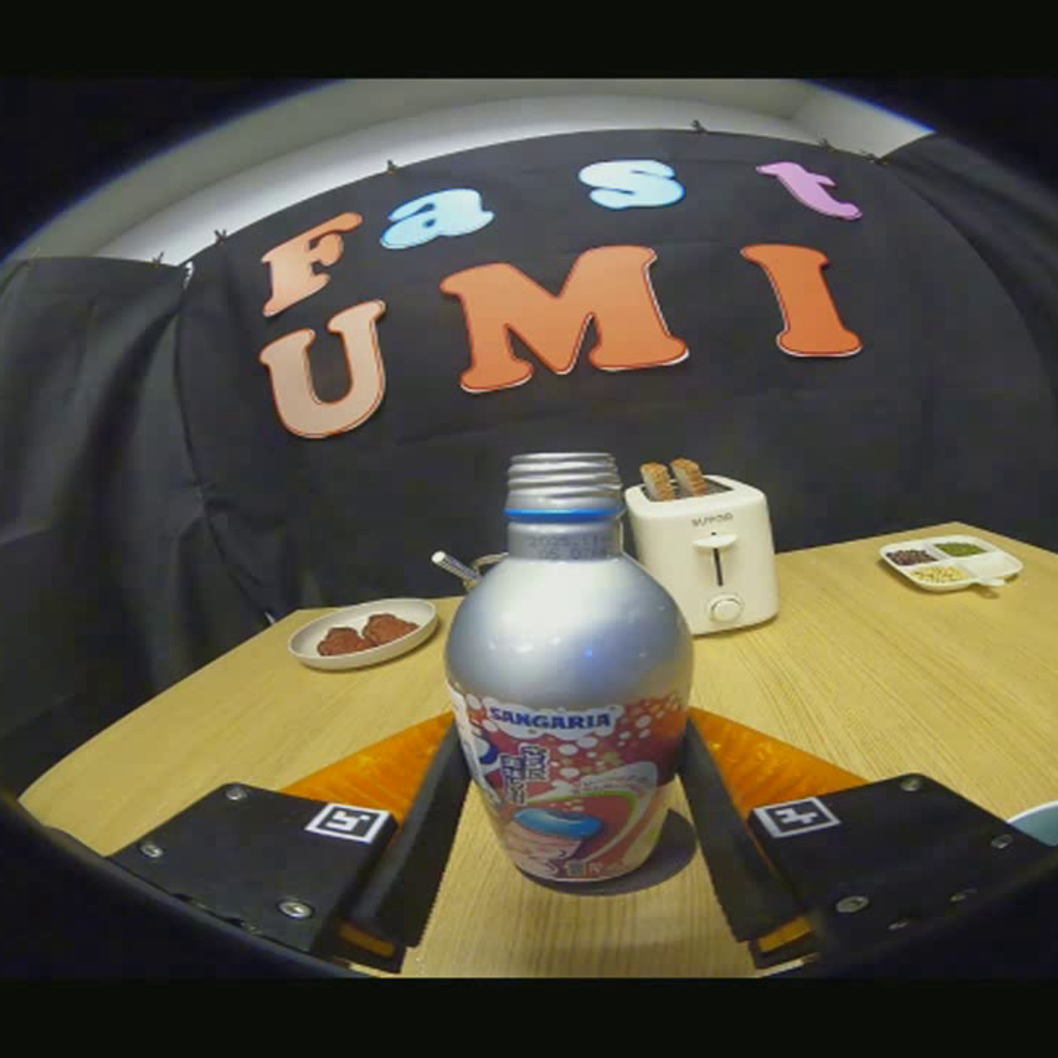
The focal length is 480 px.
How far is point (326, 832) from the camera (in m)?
0.065
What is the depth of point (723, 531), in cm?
37.5
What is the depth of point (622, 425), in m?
0.627
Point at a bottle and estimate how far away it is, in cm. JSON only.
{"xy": [567, 637], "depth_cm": 9.8}
